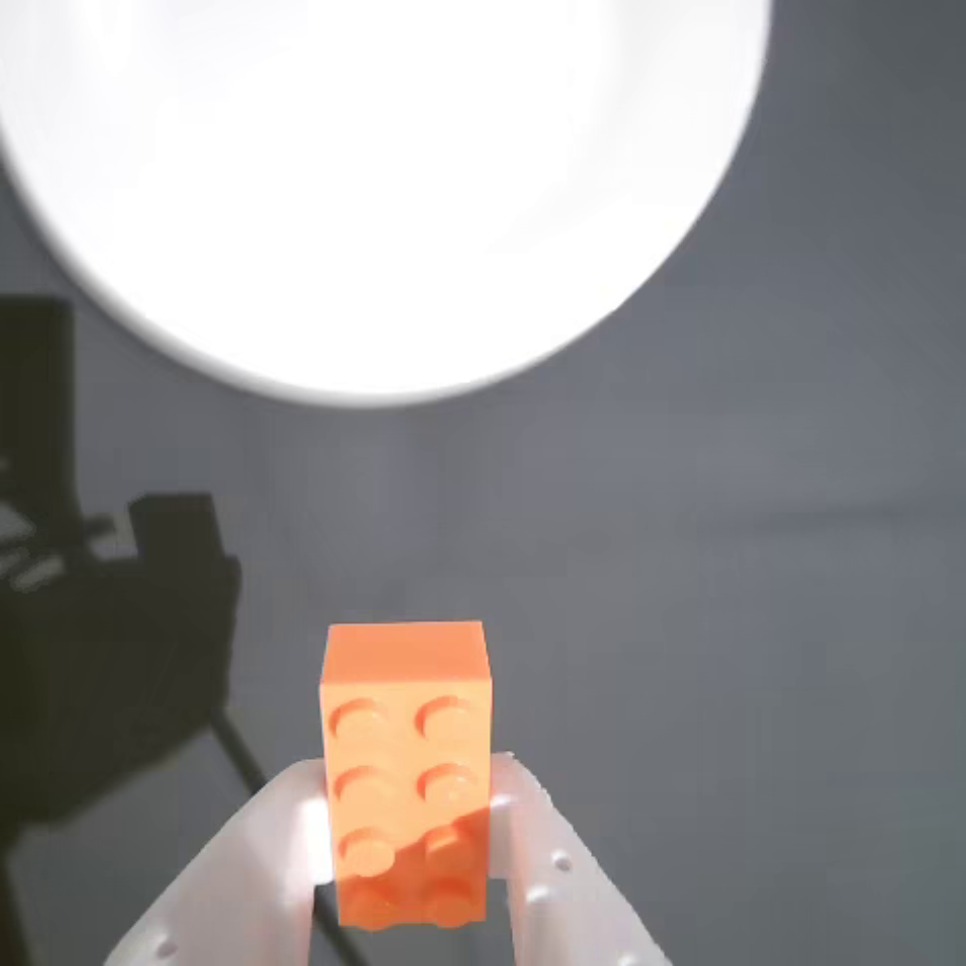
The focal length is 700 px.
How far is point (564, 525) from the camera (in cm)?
19.5
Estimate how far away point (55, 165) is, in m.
0.18
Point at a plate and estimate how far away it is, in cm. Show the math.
Pixel: (379, 177)
Endpoints: (25, 200), (707, 200)
Size in the image = 707 − 25 = 682 px
True size ≈ 17.0 cm
Distance = focal length × true size / size in the image = 700 × 17.0 / 682 = 17.4 cm
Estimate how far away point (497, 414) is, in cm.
19.5
